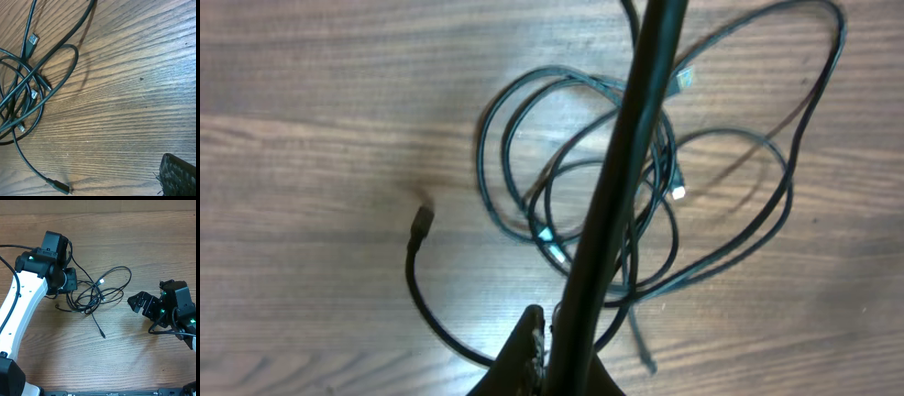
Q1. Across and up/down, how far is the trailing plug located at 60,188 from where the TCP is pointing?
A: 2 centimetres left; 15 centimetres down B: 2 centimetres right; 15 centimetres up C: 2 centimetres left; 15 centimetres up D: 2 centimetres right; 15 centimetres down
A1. A: 2 centimetres left; 15 centimetres down

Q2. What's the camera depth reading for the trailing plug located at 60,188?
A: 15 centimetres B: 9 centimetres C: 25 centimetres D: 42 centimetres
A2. C: 25 centimetres

